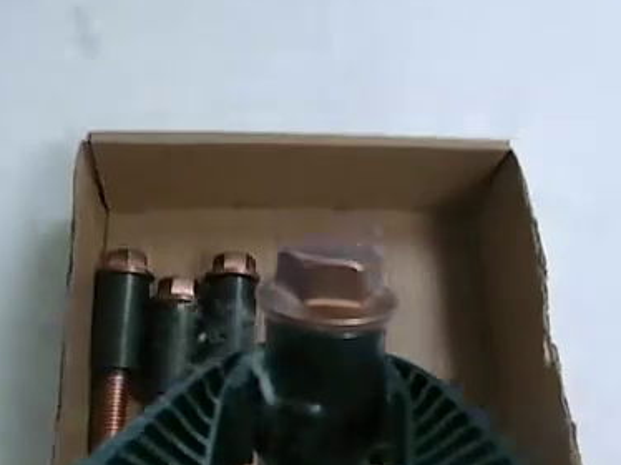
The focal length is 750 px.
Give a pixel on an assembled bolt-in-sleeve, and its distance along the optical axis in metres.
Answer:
(319,429), 0.114 metres

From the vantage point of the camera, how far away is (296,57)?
1.066 feet

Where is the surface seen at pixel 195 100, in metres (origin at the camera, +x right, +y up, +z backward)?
(-0.047, 0.054, -0.309)

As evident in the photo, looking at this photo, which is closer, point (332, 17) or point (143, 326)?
point (143, 326)

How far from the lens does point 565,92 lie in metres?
0.34

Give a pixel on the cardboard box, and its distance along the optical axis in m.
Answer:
(296, 150), 0.252 m

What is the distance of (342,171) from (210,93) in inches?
3.05

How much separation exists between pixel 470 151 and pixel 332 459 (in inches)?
6.52

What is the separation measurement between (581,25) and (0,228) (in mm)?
272

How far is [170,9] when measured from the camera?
1.075 feet

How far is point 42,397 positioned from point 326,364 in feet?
0.57

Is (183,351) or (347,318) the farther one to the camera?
(183,351)

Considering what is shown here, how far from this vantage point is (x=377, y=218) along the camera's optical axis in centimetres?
29.2

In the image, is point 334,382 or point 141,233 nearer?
point 334,382

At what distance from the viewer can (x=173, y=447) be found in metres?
0.10

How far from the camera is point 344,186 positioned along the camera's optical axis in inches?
10.88

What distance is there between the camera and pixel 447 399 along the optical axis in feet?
0.37

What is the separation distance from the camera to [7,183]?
285 millimetres

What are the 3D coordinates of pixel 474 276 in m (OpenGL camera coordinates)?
(0.063, -0.017, -0.284)
